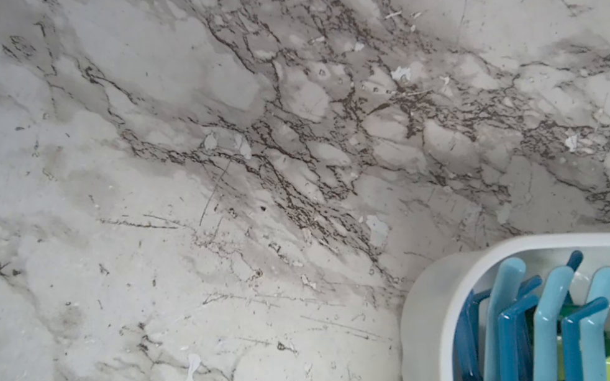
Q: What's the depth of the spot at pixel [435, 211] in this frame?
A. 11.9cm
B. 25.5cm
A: B
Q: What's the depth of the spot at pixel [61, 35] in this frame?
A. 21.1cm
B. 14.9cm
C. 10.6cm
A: A
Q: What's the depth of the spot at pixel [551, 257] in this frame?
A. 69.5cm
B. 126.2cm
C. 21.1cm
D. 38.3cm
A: C
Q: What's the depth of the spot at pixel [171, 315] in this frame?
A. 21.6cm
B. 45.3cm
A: A
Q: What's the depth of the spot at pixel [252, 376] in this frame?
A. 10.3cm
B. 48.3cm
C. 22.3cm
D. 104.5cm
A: C
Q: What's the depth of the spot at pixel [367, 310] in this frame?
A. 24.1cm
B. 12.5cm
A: A
